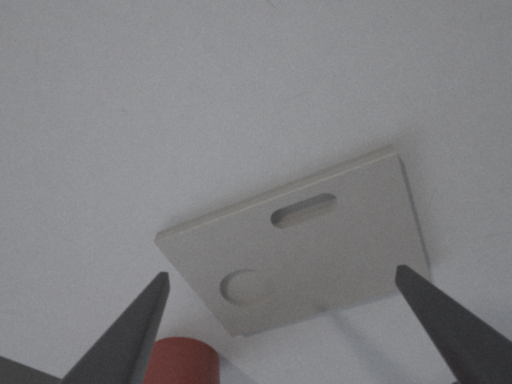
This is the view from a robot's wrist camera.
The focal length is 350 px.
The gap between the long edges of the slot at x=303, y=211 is 12mm.
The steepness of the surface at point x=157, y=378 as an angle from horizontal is 83 degrees.
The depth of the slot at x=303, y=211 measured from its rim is 5mm.
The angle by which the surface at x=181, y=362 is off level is 83 degrees.
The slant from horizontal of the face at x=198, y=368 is 83 degrees.
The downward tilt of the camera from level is 56 degrees.
